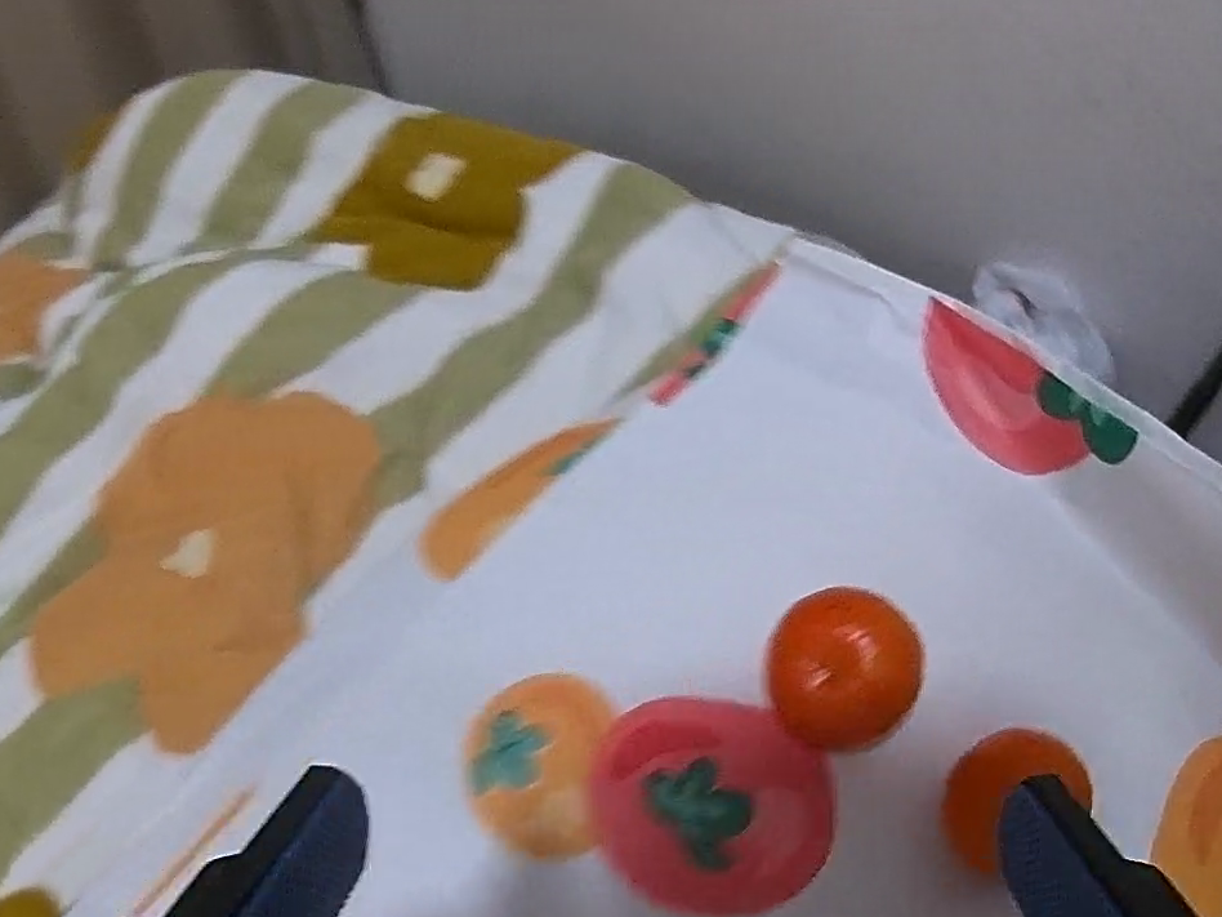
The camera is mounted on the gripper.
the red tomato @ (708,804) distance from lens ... 8in
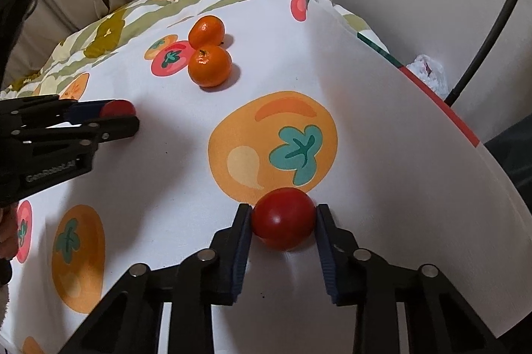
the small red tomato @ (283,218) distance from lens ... 4in
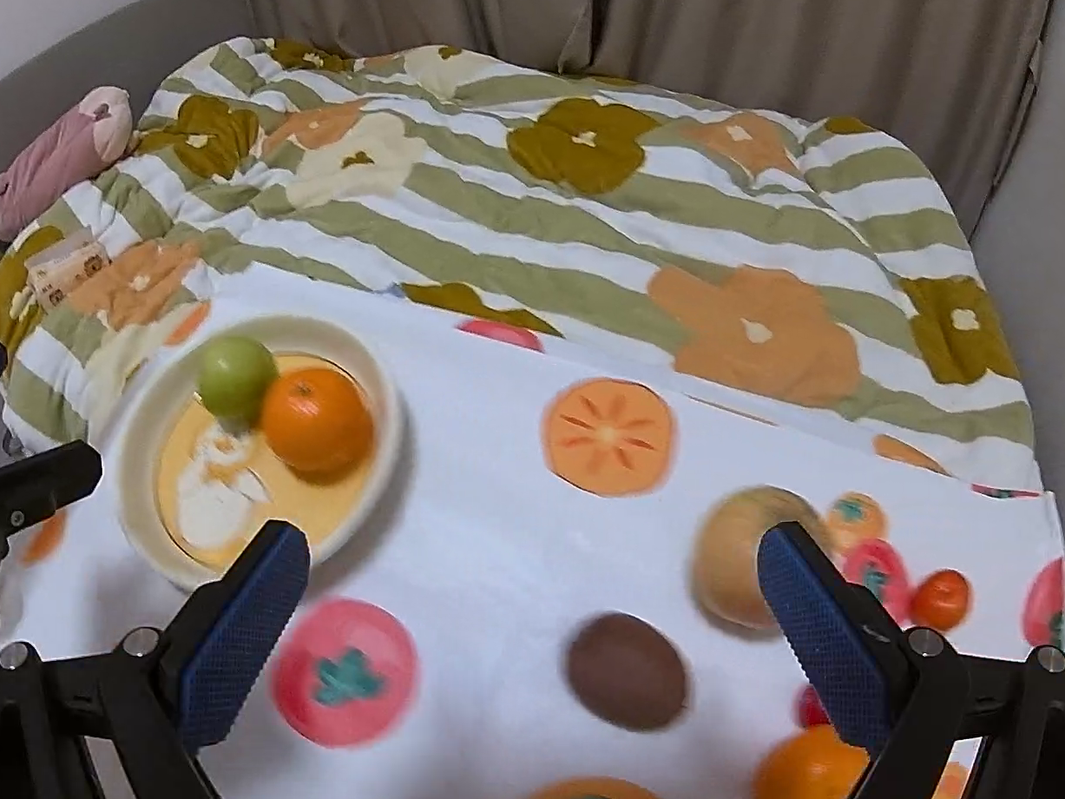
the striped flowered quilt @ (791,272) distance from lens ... 26in
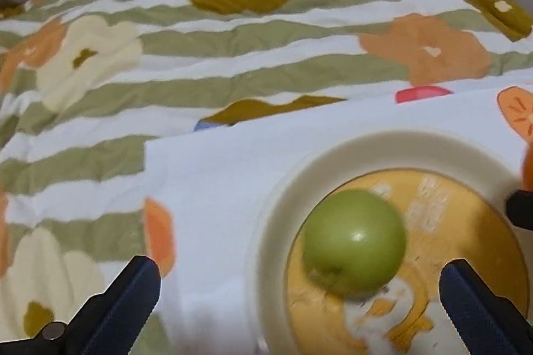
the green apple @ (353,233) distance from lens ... 6in
